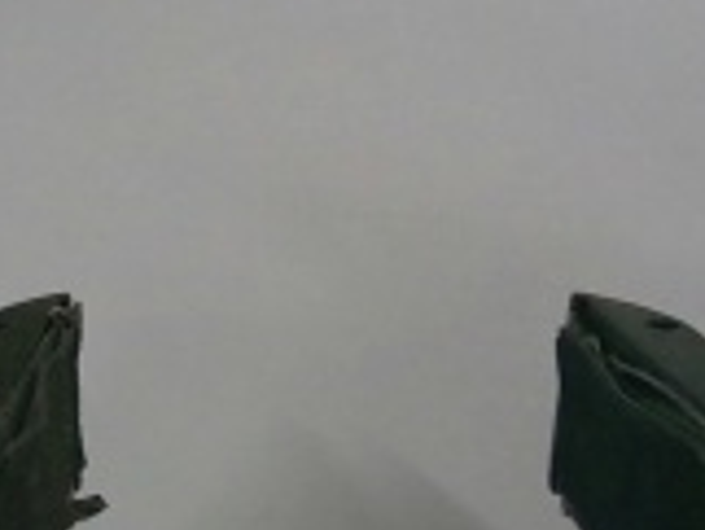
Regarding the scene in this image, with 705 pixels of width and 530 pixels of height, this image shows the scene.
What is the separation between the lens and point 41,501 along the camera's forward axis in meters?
0.077

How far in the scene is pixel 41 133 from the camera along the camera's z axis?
0.580 ft

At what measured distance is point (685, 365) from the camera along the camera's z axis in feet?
0.279

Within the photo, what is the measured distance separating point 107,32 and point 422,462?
118mm

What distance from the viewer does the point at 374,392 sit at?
0.142 metres

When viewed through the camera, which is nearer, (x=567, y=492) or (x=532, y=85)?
(x=567, y=492)

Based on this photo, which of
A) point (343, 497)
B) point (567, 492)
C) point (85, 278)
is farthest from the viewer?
point (85, 278)

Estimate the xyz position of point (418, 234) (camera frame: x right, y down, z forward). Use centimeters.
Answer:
(1.0, -0.5, 16.3)

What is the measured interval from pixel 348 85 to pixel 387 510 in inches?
3.59

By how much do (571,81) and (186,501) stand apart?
0.369ft

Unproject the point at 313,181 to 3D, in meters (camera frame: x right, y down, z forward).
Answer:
(-0.008, -0.015, 0.171)

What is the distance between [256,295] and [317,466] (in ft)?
0.107

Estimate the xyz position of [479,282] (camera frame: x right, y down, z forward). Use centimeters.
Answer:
(2.0, 0.3, 15.7)

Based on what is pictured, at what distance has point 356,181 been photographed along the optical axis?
0.561ft

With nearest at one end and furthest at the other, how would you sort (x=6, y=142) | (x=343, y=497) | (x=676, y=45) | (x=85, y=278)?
(x=343, y=497), (x=85, y=278), (x=6, y=142), (x=676, y=45)

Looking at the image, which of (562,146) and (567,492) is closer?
(567,492)

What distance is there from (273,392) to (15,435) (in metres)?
0.070

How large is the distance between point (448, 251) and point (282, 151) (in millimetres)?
37

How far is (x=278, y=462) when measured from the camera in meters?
0.133

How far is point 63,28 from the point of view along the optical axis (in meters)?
0.199

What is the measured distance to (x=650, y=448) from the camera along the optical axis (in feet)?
0.267

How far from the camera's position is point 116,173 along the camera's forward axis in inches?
6.71
